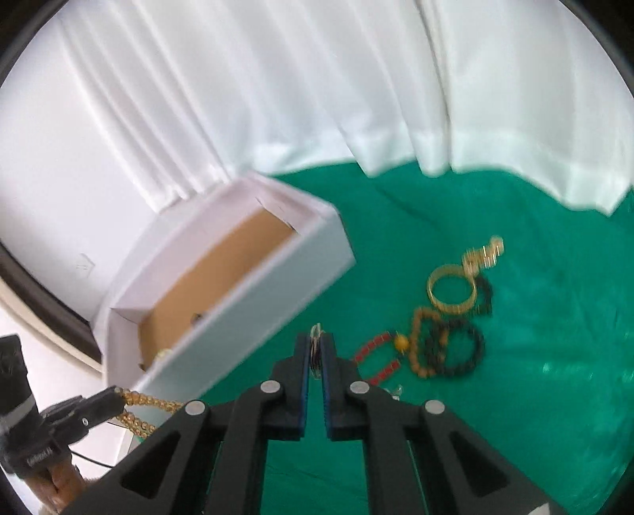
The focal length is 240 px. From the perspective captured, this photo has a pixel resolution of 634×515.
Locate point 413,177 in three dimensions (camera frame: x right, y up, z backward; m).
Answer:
(0.202, 0.192, -0.434)

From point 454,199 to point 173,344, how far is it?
59.0cm

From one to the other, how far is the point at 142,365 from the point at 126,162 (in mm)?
909

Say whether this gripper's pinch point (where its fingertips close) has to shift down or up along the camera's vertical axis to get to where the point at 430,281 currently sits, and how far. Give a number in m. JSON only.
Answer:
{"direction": "up", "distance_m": 0.024}

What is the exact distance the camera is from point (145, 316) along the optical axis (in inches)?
19.82

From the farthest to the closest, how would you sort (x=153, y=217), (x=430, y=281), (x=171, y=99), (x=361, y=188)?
(x=153, y=217), (x=171, y=99), (x=361, y=188), (x=430, y=281)

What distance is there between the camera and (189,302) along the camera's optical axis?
0.46 m

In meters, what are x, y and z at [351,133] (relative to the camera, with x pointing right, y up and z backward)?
(0.078, 0.283, -0.432)

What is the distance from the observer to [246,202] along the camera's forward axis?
1.749 ft

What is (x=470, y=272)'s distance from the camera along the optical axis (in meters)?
0.27

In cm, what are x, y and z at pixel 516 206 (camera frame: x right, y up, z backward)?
(34.2, 11.0, -28.9)

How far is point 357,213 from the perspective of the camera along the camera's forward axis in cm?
43.2

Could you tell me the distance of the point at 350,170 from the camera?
1.728 feet

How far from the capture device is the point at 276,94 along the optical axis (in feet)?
1.48

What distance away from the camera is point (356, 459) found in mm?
201

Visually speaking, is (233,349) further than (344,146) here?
No

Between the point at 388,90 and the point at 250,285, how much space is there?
0.44 metres

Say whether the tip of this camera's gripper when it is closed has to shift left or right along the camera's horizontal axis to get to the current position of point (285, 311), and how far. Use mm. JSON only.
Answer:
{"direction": "left", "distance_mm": 39}

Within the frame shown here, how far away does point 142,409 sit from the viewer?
0.26 metres

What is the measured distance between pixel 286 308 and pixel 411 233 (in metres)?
0.22

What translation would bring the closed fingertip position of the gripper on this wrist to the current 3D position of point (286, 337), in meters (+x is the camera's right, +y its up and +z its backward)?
(-0.037, -0.054, -0.203)

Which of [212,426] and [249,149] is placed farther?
[249,149]

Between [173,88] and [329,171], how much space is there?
21.71 inches

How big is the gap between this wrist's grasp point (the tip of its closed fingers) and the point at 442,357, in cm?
18.4

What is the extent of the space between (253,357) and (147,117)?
853 mm

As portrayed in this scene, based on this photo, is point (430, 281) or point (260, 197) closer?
point (430, 281)

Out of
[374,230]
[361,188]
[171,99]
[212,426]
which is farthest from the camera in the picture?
[171,99]
